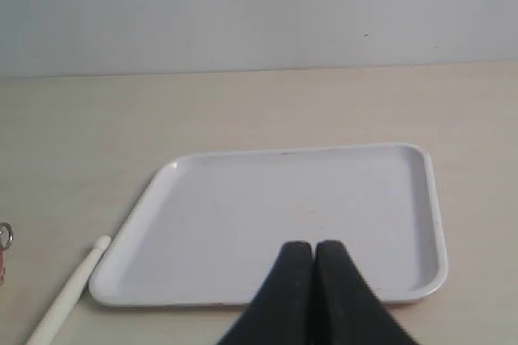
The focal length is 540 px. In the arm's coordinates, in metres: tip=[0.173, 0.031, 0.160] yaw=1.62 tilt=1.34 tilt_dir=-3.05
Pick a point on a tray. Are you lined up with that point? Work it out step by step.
Tray: at (198, 242)
Spot straight below the gripper: below the image
Error right in the image ≈ -0.121 m
Error up in the image ≈ 0.231 m
Image right, in the arm's axes = (cos(yaw), sin(yaw)) = (cos(1.62), sin(1.62)) = (-0.049, 0.999)
Image up, in the arm's axes = (-sin(yaw), cos(yaw)) = (-0.999, -0.049)
Move = error right × image right + error up × image up = -0.121 × (-0.049, 0.999) + 0.231 × (-0.999, -0.049) = (-0.225, -0.132) m
New position = tip + move = (0.173, 0.031) + (-0.225, -0.132) = (-0.052, -0.101) m
Distance to move = √((-0.225)² + (-0.132)²) = 0.261 m
Lined up (within 0.02 m)? 0.261 ≥ 0.02, so no
